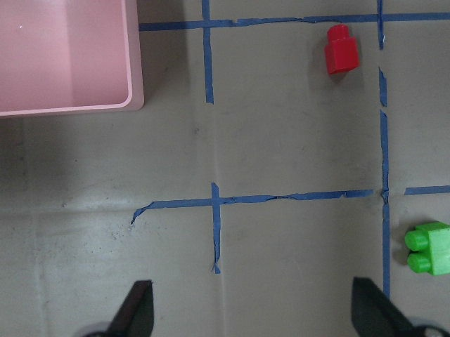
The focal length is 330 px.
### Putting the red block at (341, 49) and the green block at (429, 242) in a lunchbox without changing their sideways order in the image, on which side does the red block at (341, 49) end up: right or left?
left

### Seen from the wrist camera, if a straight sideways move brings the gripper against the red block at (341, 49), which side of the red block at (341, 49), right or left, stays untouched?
right

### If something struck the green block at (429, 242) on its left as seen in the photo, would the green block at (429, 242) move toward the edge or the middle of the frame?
the edge

